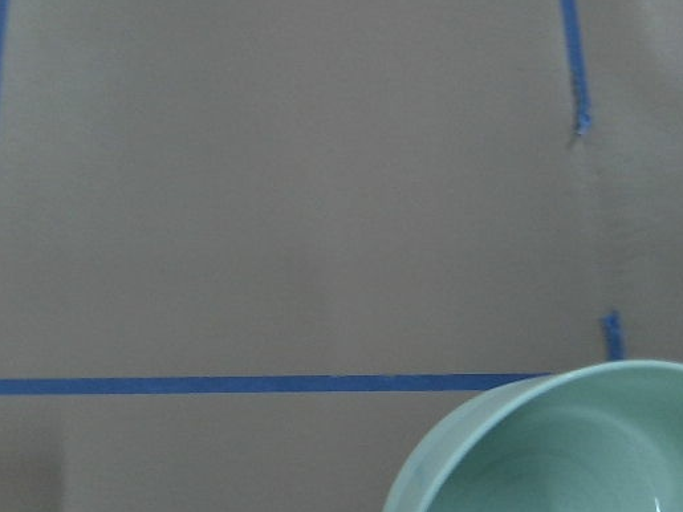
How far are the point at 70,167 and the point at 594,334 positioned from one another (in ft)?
1.161

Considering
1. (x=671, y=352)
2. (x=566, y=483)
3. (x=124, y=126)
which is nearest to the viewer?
(x=566, y=483)

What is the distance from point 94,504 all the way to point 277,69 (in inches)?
11.83

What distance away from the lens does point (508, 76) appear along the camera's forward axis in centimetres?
40.9

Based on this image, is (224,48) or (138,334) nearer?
(138,334)

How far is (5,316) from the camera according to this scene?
1.304 ft

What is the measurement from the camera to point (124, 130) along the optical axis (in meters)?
0.420

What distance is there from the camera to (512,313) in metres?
0.374

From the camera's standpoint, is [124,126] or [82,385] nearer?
[82,385]

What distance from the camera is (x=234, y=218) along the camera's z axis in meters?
0.401

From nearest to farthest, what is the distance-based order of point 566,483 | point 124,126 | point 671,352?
point 566,483 < point 671,352 < point 124,126

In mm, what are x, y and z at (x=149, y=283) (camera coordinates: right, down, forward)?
(-123, 17, 395)

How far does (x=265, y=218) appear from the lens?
399 mm

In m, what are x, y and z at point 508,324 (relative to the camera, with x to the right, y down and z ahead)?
(0.101, 0.041, 0.372)

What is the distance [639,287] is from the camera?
37.2 centimetres

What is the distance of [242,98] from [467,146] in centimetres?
15.4

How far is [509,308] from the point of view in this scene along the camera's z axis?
0.375 meters

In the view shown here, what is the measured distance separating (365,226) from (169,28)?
7.90 inches

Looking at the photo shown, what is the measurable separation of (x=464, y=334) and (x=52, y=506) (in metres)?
0.270

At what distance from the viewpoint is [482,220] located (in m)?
0.388

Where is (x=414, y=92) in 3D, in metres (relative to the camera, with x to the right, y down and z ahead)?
(0.048, -0.109, 0.411)

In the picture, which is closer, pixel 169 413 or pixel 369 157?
pixel 169 413

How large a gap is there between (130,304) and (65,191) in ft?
0.302
